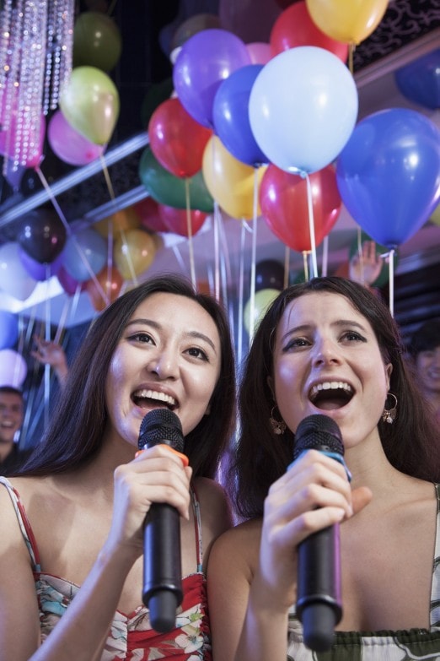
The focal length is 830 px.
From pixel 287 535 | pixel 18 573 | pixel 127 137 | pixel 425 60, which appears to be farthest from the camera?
pixel 127 137

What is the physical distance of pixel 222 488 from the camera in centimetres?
176

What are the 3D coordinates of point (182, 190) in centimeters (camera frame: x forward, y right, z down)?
(434, -20, -73)

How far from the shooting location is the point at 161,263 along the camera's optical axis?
6457mm

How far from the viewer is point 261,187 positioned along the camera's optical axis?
3395 mm

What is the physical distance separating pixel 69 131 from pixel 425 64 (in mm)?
1905

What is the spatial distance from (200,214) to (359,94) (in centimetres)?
109

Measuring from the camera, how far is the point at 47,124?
198 inches

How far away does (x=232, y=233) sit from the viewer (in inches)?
234

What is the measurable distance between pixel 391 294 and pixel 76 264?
2940mm

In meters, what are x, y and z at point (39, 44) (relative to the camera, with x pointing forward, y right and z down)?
(4.12, -0.90, -1.43)

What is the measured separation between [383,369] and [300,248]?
1748mm

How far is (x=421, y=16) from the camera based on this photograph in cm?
386

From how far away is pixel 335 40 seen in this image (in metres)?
3.40

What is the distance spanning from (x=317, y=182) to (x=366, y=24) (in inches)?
24.6

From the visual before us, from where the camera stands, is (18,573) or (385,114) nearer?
(18,573)

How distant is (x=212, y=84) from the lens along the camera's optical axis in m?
3.43

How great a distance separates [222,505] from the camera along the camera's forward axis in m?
1.71

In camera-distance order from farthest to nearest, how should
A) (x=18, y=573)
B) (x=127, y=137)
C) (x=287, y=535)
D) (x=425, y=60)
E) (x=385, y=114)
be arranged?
(x=127, y=137) > (x=425, y=60) > (x=385, y=114) > (x=18, y=573) > (x=287, y=535)

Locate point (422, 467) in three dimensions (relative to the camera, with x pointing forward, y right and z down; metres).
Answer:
(1.71, 0.42, 0.28)

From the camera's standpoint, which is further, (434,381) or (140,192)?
(140,192)

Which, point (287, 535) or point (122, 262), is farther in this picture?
point (122, 262)

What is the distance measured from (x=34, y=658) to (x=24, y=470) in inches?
18.7
